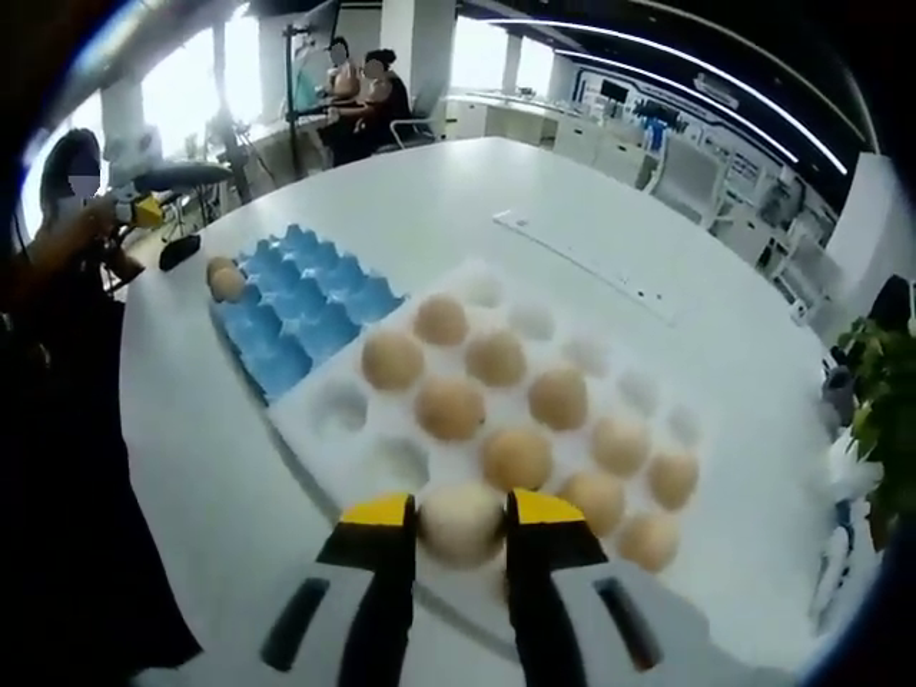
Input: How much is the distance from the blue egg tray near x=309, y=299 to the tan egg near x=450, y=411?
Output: 0.173 meters
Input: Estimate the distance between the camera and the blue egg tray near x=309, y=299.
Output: 0.249 meters
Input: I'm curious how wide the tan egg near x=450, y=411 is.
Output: 0.044 meters
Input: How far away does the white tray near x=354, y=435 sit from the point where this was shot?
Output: 0.172 meters
